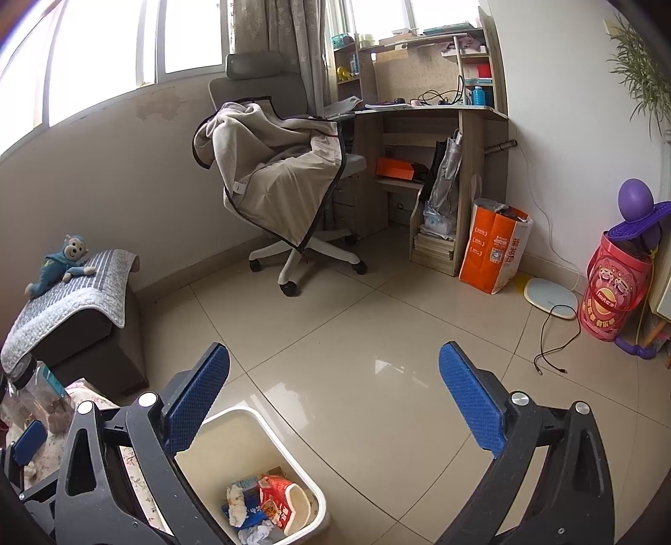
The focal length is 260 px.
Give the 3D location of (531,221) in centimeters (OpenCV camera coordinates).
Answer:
(76.7, -20.8, 78.9)

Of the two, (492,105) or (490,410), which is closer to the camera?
(490,410)

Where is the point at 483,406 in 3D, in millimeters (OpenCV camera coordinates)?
(49, 45, 68)

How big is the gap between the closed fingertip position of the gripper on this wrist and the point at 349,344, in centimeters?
68.4

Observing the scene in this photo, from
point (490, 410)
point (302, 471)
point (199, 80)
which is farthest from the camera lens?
point (199, 80)

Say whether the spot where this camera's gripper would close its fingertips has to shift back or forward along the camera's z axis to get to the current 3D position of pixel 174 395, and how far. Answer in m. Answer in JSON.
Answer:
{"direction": "back", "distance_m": 0.062}

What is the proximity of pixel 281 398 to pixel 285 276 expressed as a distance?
20.34 inches

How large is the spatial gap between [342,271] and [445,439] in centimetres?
82.9

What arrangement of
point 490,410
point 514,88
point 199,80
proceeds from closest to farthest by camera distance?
point 490,410 → point 514,88 → point 199,80

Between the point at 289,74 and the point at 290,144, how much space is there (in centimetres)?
55.5

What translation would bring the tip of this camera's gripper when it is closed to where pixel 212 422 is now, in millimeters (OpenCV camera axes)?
(-185, 185, 177)

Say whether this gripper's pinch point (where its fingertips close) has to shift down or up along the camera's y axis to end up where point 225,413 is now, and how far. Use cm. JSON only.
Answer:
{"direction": "down", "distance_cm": 17.0}

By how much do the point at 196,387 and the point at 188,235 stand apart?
1.298 meters

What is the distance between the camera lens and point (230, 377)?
2.285 feet

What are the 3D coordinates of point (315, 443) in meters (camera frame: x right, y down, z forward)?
(-0.049, 0.399, 0.516)

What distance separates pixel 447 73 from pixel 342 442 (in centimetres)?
156.1

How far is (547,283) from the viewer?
866 mm

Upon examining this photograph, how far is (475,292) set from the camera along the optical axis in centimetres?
92.9

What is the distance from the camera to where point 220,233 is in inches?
50.00

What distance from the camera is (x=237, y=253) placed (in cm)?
135.8

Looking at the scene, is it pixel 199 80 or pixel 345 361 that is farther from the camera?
pixel 199 80

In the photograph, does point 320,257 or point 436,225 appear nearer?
point 436,225

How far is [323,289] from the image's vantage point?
3.482ft

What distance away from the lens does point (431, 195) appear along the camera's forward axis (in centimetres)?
93.7

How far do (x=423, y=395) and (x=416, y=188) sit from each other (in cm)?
94.4

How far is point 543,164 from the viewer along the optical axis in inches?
28.49

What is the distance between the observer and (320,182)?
0.798 m
